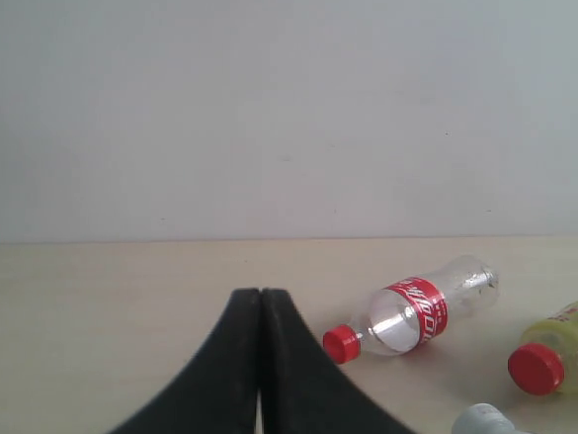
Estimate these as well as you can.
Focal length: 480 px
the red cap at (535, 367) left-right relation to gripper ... right
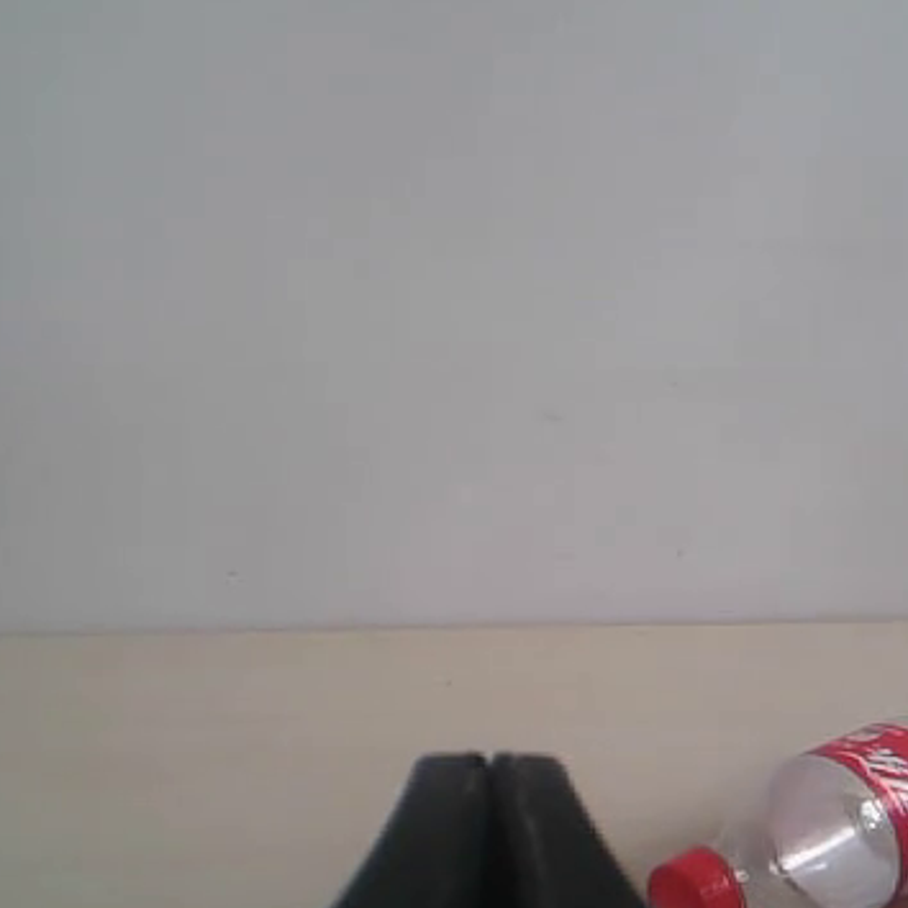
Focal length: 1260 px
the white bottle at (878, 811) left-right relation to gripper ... right
